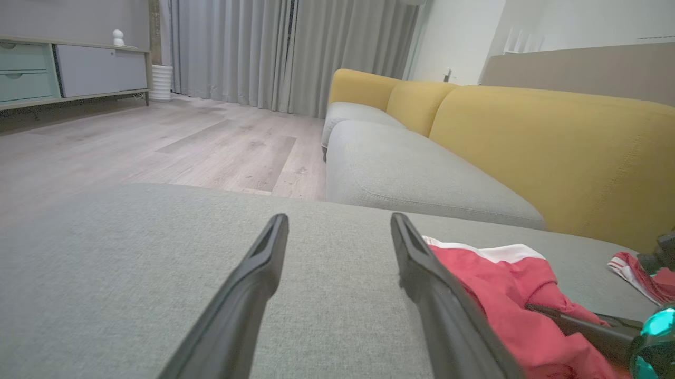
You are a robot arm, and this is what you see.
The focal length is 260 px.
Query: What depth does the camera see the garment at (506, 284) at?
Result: I'd say 22 centimetres.
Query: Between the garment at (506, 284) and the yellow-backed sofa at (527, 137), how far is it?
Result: They're about 86 centimetres apart.
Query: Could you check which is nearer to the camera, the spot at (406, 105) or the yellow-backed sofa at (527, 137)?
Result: The yellow-backed sofa at (527, 137), I think.
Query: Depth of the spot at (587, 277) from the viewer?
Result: Roughly 34 centimetres from the viewpoint.
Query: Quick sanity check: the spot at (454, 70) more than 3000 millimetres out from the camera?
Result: no
